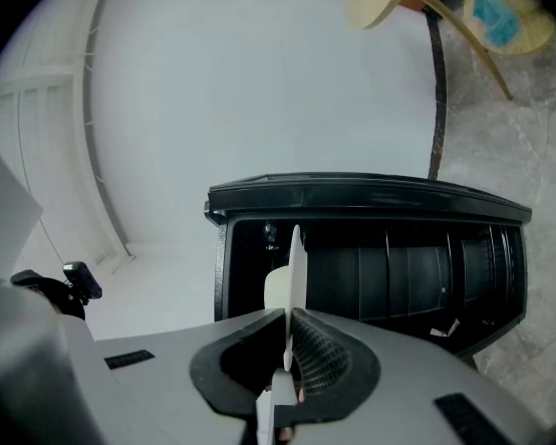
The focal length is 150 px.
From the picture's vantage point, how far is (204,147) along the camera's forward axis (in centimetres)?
88.8

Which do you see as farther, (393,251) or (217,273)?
(393,251)

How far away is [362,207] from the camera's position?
0.804ft

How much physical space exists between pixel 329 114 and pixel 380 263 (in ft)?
2.661

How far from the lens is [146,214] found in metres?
1.177

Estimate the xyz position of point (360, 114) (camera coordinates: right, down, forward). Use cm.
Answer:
(45.5, -62.2, 69.0)

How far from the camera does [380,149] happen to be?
0.754 metres

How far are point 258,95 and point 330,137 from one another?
18.69 inches

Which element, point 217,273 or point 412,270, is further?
point 412,270

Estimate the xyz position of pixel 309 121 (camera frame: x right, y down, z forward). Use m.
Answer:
(0.171, -0.574, 0.760)

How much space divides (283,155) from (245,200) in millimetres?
697

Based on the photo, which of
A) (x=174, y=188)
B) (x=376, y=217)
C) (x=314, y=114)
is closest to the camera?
(x=376, y=217)

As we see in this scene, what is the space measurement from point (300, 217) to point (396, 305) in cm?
58.3

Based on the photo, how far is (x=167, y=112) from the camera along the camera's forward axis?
786 millimetres

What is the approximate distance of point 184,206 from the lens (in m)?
1.094

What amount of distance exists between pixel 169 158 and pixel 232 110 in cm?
56.7

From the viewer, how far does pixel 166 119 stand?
808mm

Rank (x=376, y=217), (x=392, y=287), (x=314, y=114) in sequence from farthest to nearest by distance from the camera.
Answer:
1. (x=314, y=114)
2. (x=392, y=287)
3. (x=376, y=217)

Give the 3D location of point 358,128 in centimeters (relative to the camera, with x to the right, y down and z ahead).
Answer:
(45.3, -54.9, 72.9)

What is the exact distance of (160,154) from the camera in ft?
3.025

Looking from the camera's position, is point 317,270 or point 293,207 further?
point 317,270

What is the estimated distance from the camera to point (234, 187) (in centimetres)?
27.6

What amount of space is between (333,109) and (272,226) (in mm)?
804
